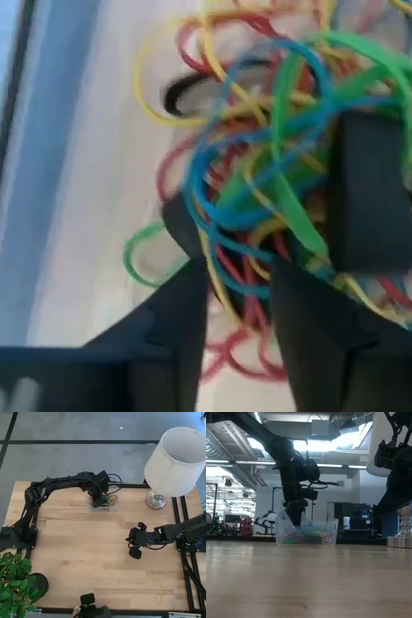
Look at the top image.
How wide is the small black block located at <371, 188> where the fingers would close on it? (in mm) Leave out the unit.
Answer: 20
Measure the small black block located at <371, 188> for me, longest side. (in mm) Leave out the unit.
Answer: 41
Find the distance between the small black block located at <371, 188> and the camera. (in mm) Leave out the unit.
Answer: 93
